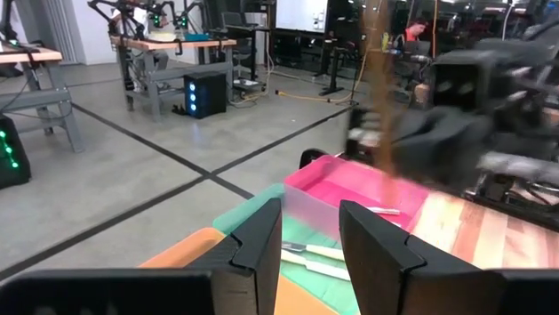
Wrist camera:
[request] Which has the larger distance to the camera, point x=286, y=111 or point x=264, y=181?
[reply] point x=286, y=111
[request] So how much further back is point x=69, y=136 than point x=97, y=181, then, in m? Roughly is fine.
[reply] 0.3
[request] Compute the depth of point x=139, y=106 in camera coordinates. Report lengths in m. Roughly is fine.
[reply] 3.6
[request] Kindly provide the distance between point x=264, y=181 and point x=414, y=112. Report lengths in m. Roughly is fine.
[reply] 2.0
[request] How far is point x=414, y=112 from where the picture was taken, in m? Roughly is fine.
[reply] 0.2
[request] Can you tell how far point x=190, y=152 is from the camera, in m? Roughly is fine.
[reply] 2.6
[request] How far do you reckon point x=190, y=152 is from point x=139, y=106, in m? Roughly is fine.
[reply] 1.5
